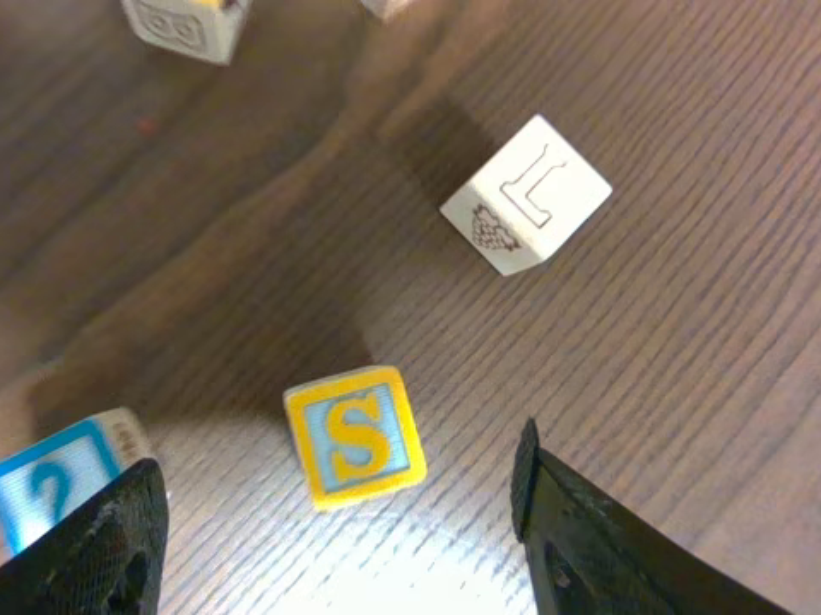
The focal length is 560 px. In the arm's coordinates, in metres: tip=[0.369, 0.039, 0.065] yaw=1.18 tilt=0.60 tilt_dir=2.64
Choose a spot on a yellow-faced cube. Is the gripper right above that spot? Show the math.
Yellow-faced cube: at (351, 421)
Spot straight below the gripper: (320, 475)
Error right in the image ≈ 0.007 m
Error up in the image ≈ 0.014 m
Image right, in the arm's axes = (cos(yaw), sin(yaw)) = (cos(1.18), sin(1.18)) = (0.381, 0.925)
Image up, in the arm's axes = (-sin(yaw), cos(yaw)) = (-0.925, 0.381)
Move = error right * image right + error up * image up = 0.007 * (0.381, 0.925) + 0.014 * (-0.925, 0.381) = (-0.010, 0.012) m
Target = tip + move = (0.369, 0.039) + (-0.010, 0.012) = (0.359, 0.051) m
Length of the move = sqrt((-0.010)^2 + 0.012^2) = 0.016 m
Lined up (within 0.02 m)? 0.016 < 0.02, so yes
